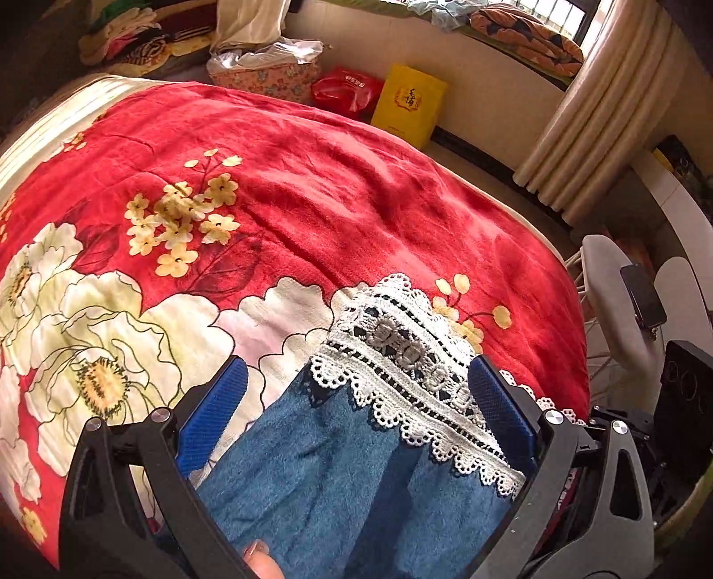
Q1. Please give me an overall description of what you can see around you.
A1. A bed with a red floral cover fills most of the view, and a blue denim garment with white lace trim lies on it in front of the gripper. Behind the bed are a yellow bag, a red item and a patterned container near the wall, with a curtain by the window. Pale chairs stand on the right, and folded fabrics are stacked at the upper left.

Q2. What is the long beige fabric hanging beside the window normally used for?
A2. Blocking light and giving privacy.

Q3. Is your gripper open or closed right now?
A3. Your gripper is open.

Q4. Estimate the true distance between the spot at 295,324 and the spot at 157,391. Tell me briefly.
A4. roughly 8.8 cm

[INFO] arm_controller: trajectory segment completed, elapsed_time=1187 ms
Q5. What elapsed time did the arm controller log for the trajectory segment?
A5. The logged elapsed time was 1187 ms.

